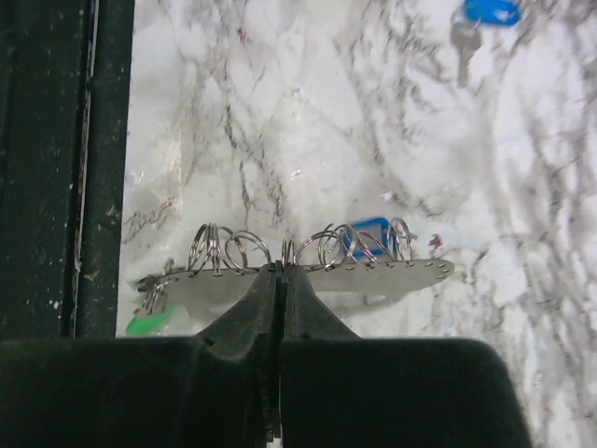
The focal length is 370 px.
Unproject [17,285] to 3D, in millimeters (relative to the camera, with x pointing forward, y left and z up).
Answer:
(220, 173, -36)

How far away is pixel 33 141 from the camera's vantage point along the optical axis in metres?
0.23

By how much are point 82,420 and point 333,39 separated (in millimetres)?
286

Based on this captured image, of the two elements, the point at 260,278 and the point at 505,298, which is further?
the point at 505,298

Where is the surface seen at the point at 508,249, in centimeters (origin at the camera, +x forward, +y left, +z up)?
(25.7, -14.7, -1.6)

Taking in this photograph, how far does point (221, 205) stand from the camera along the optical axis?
240 mm

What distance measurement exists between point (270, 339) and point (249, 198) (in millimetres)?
174

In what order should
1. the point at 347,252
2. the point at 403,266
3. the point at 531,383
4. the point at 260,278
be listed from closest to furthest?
the point at 260,278
the point at 403,266
the point at 347,252
the point at 531,383

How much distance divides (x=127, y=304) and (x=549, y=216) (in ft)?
0.97

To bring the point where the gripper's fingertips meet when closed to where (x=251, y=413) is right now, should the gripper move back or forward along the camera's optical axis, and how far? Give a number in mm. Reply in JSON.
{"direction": "back", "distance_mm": 92}

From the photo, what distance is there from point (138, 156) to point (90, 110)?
50mm

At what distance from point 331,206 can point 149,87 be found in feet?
0.48

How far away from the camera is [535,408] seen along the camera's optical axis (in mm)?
242

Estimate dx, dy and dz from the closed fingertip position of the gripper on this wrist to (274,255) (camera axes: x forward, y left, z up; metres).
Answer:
(0.090, 0.011, 0.001)

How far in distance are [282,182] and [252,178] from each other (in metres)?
0.02

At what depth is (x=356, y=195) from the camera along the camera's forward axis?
25.1 centimetres

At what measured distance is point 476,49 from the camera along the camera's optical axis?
0.917 ft

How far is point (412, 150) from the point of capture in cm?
26.1

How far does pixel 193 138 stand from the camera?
24.5cm

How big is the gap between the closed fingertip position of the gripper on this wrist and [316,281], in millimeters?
44

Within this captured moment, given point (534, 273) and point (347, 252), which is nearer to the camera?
point (347, 252)

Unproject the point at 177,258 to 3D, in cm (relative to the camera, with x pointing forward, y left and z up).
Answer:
(23.2, 7.8, -2.0)

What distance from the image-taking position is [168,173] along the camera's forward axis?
0.785ft

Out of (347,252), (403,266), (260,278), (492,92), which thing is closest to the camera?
(260,278)

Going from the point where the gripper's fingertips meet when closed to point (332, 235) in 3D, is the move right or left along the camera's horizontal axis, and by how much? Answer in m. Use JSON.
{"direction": "right", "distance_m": 0.026}

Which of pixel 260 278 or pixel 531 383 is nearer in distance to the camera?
pixel 260 278

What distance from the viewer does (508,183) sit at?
0.869 ft
